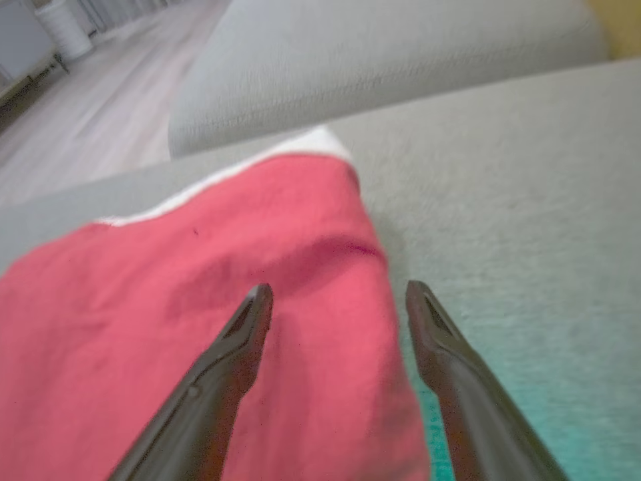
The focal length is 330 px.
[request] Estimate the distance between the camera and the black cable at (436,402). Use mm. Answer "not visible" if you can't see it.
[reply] not visible
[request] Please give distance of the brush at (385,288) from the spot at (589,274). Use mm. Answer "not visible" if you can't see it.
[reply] not visible
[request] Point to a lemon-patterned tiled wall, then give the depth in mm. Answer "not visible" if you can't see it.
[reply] not visible
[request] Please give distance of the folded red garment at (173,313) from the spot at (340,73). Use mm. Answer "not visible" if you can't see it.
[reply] 355 mm.
